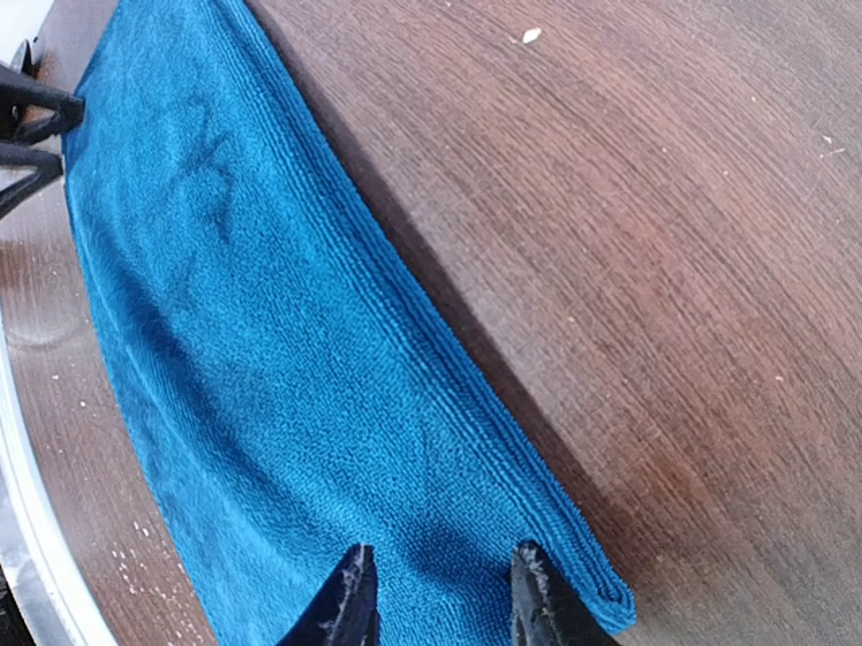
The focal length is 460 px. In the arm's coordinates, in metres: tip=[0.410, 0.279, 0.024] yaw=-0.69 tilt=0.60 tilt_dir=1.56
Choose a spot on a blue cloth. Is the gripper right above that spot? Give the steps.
Blue cloth: pixel (310, 416)
Where the gripper would land: (457, 551)
Gap right in the image ≈ -0.040 m
Gap up in the image ≈ 0.032 m
Image right, in the arm's axes = (cos(yaw), sin(yaw)) = (cos(-0.69), sin(-0.69)) = (0.771, -0.637)
Image up, in the arm's axes = (-sin(yaw), cos(yaw)) = (0.637, 0.771)
Move = gap right * image right + gap up * image up = -0.040 * (0.771, -0.637) + 0.032 * (0.637, 0.771) = (-0.010, 0.050) m
New position = tip + move = (0.410, 0.279) + (-0.010, 0.050) = (0.400, 0.329) m
Length of the move = sqrt((-0.010)^2 + 0.050^2) = 0.051 m
Lined up (within 0.02 m)? 0.051 >= 0.02, so no
